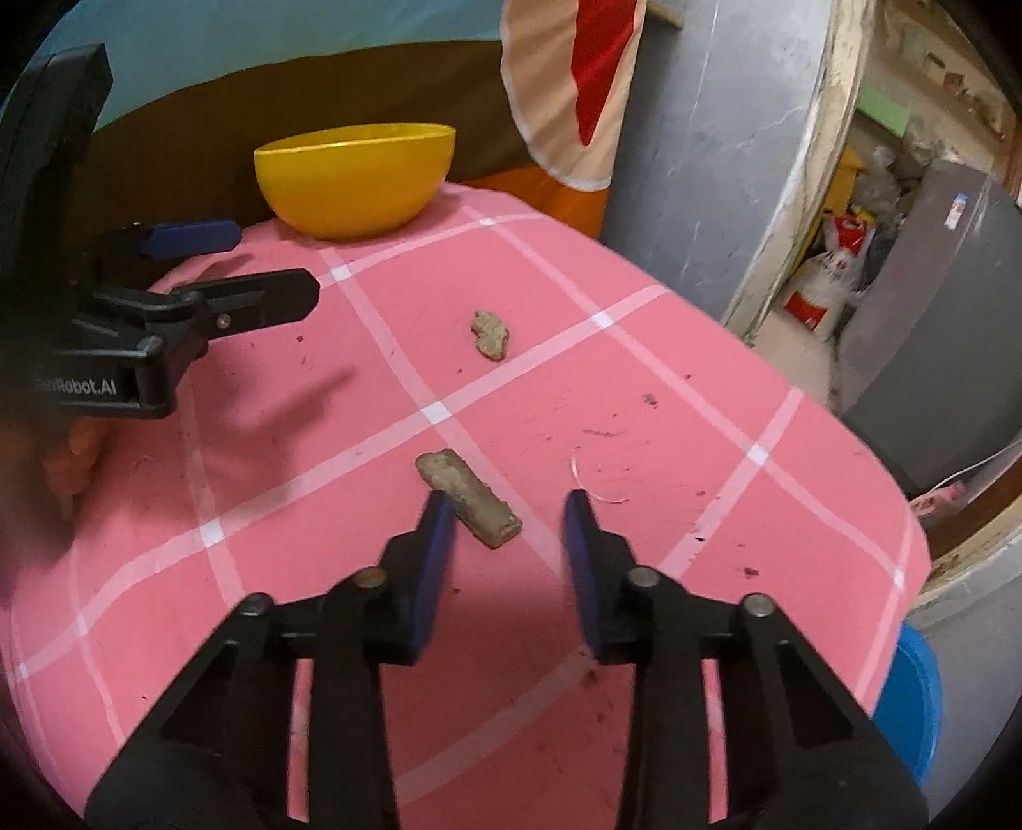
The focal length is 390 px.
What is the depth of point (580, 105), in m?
0.32
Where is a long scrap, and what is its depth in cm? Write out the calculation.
Location: (469, 490)
Edges: (430, 452), (509, 541)
Size in pixels = √((509 - 430)² + (541 - 452)²) = 119 px
Physical size ≈ 3.9 cm
Depth = focal length · physical size / size in pixels = 390 · 3.9 / 119 = 12.8 cm
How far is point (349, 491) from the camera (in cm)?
12.8
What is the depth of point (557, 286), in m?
0.21
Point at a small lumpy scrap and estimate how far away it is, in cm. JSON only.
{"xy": [490, 334], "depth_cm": 17.6}
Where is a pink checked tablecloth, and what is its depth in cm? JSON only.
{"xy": [639, 396], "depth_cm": 16.9}
